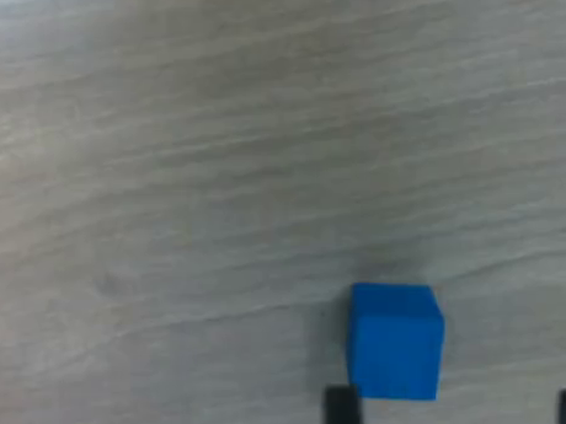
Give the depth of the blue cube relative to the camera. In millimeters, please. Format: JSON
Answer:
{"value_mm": 210}
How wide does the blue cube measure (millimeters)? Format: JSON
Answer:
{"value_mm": 26}
